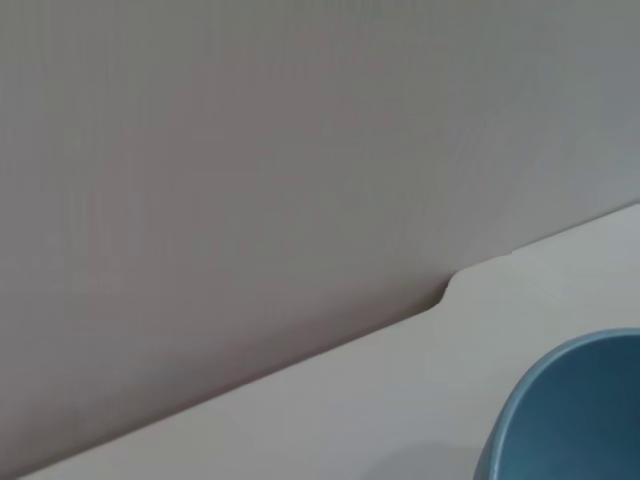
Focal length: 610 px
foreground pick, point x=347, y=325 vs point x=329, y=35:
Point x=329, y=35
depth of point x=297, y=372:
37.2 centimetres
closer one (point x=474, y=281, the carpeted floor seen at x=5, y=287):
Can't see any carpeted floor
